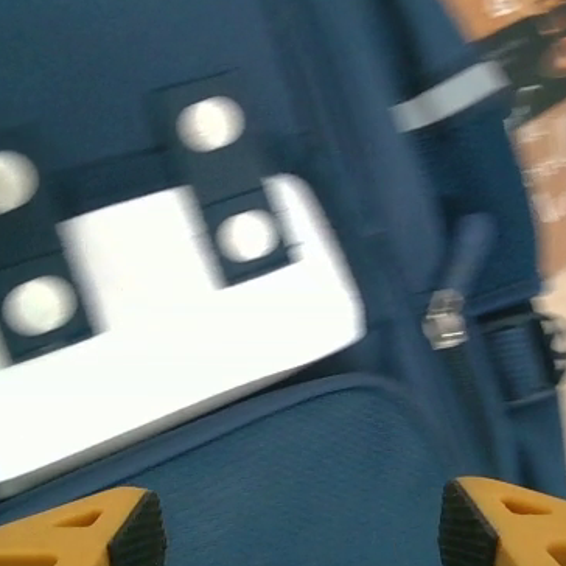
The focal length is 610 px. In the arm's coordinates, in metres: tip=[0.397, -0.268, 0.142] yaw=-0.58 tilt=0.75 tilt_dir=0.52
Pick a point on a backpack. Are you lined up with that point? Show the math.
Backpack: at (14, 80)
Spot straight below the gripper: (198, 475)
Gap right in the image ≈ -0.051 m
Gap up in the image ≈ 0.098 m
Image right, in the arm's axes = (cos(yaw), sin(yaw)) = (cos(-0.58), sin(-0.58)) = (0.836, -0.548)
Image up, in the arm's axes = (-sin(yaw), cos(yaw)) = (0.548, 0.836)
Move = gap right · image right + gap up · image up = -0.051 · (0.836, -0.548) + 0.098 · (0.548, 0.836) = (0.011, 0.110) m
Goal = tip + move = (0.397, -0.268) + (0.011, 0.110) = (0.408, -0.158) m
Distance to move = √(0.011² + 0.110²) = 0.111 m
Lined up (within 0.02 m)? 0.111 ≥ 0.02, so no
